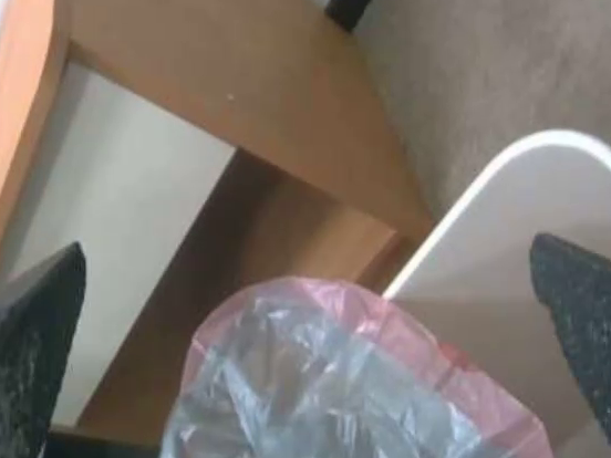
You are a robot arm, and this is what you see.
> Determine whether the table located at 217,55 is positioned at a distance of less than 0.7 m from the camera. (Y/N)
Y.
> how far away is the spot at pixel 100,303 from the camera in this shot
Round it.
That's 51 cm.
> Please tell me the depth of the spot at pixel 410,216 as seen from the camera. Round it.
59 cm.
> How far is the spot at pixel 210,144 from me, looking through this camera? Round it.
45 cm or so.
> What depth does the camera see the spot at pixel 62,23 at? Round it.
Roughly 36 cm from the viewpoint.
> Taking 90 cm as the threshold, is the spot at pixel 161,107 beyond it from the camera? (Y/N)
N.
